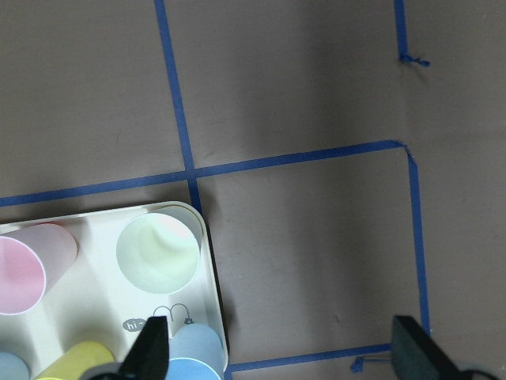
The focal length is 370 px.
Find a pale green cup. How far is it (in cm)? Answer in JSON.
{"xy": [156, 252], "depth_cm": 40.3}
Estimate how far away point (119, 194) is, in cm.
40.3
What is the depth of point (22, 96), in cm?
38.3
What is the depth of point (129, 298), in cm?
42.2
